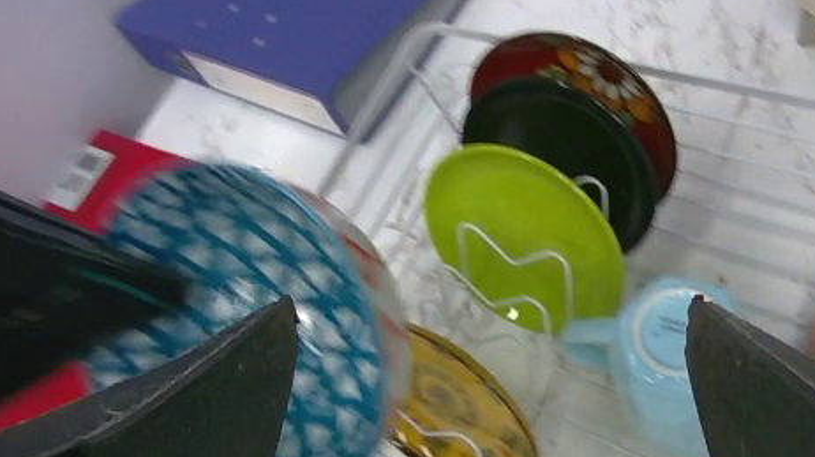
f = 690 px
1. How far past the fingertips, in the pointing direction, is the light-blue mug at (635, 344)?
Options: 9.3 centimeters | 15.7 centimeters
9.3 centimeters
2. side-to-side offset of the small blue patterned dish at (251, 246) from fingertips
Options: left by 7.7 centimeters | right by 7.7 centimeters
left by 7.7 centimeters
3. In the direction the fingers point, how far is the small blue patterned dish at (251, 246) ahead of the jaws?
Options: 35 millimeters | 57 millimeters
57 millimeters
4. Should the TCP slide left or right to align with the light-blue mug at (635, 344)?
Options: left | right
right
